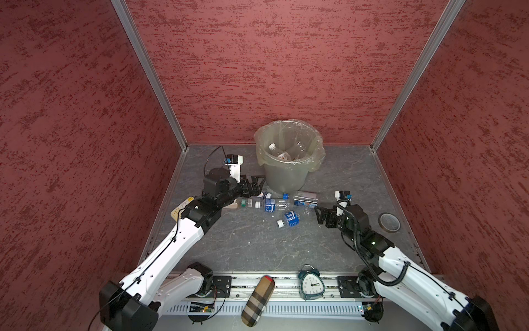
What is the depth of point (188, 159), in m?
1.173
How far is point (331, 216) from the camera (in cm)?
72.6
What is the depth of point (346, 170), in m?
1.123
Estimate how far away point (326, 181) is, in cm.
108.1
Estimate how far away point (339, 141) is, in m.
1.245
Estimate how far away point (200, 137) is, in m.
1.238
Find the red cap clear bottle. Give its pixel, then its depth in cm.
(298, 150), 96.5 cm
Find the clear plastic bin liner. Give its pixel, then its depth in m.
(288, 140), 1.014 m
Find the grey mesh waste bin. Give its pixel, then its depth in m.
(288, 151), 1.030 m
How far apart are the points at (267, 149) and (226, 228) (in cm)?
42.1
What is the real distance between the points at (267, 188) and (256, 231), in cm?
23.2
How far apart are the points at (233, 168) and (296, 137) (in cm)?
45.0
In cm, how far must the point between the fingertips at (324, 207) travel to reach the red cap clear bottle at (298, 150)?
29.3
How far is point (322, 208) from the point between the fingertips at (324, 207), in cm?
10.2
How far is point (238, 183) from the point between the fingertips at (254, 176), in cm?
10.8
